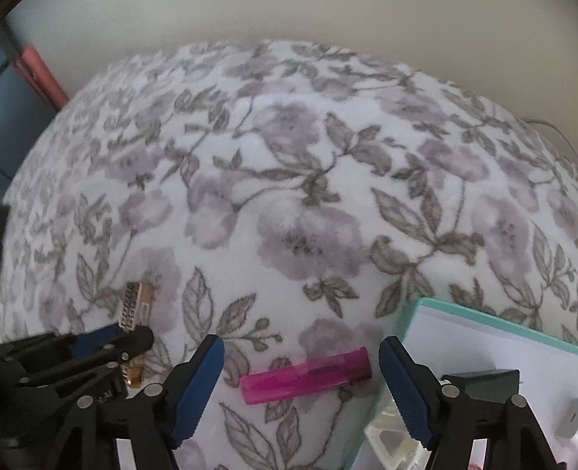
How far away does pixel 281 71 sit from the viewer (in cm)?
27.9

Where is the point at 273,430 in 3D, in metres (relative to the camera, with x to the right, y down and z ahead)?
(-0.011, 0.124, 0.131)

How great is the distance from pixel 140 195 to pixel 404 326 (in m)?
0.251

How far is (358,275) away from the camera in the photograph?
0.165 metres

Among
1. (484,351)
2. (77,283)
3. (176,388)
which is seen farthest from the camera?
(77,283)

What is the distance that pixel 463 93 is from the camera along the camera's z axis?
0.774 ft

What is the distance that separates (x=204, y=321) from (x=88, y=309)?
13.3 centimetres

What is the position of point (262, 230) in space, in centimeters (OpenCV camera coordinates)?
(-1.9, -0.3, 18.8)

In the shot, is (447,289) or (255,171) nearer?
(447,289)

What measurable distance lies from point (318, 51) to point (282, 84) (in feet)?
0.323

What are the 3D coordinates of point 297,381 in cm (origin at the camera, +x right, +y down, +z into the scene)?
(0.5, 8.6, 13.6)

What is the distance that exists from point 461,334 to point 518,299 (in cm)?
6.7

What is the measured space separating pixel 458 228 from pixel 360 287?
0.093 metres

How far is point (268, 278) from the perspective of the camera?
174mm

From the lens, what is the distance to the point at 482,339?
131 mm

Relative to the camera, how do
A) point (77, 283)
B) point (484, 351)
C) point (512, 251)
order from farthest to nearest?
point (77, 283), point (512, 251), point (484, 351)

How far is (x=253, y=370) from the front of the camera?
150 mm

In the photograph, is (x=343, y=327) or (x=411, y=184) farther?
(x=411, y=184)

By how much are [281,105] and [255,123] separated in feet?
0.112

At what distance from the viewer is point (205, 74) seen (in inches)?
12.17

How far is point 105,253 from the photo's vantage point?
0.675ft

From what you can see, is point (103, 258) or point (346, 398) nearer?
point (346, 398)

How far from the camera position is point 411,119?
21.9 cm
